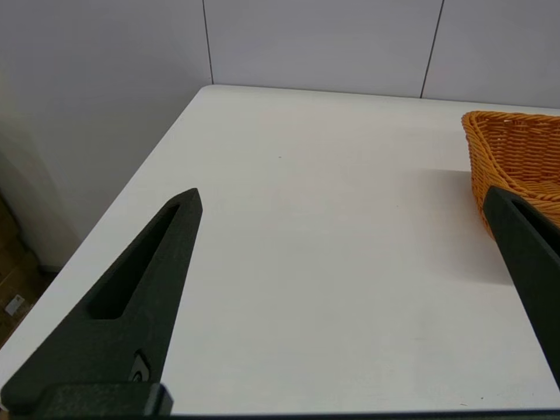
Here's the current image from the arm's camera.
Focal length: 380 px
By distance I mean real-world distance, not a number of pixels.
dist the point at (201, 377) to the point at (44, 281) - 1.214 metres
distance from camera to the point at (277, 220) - 0.421 metres
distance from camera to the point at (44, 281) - 1.276 metres
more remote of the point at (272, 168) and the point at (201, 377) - The point at (272, 168)
